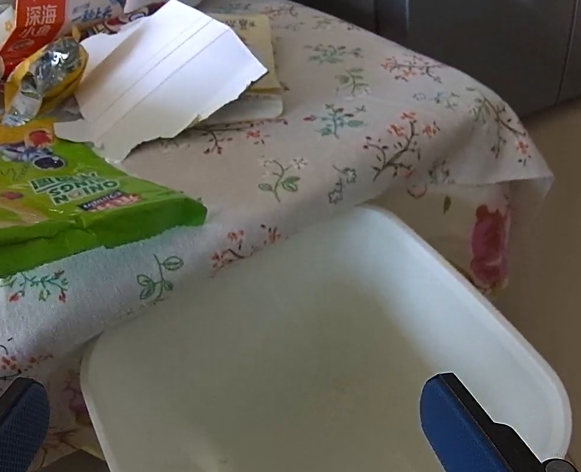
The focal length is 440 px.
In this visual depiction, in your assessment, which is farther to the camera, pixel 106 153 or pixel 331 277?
pixel 331 277

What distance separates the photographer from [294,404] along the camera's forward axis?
0.429 metres

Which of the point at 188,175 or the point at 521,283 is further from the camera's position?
the point at 521,283

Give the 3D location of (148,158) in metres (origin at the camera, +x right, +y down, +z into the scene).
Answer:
(-0.093, -0.052, 0.277)

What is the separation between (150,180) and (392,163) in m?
0.148

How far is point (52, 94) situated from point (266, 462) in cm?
38.7

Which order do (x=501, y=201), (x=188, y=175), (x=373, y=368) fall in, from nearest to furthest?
(x=188, y=175) → (x=501, y=201) → (x=373, y=368)

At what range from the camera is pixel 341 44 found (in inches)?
14.42

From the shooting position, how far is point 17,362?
19.0 centimetres

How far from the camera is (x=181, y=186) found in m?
0.251

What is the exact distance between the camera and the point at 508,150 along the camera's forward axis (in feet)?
1.015

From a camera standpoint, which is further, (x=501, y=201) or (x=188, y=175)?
(x=501, y=201)

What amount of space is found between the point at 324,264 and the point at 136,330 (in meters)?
0.141

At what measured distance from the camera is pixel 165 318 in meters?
0.268

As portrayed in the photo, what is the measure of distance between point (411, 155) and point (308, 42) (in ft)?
0.589

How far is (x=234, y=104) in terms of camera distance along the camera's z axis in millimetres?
294

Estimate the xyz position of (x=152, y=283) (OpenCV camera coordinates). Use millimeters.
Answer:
(-69, 24, 212)

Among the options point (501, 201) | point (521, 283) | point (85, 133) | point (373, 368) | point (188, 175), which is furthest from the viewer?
point (521, 283)

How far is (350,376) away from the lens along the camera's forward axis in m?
0.419

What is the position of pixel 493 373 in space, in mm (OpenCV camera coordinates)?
(124, 81, 238)

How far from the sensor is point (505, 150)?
31.0cm

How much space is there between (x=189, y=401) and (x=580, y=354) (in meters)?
0.476

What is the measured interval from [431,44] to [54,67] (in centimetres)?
45.4
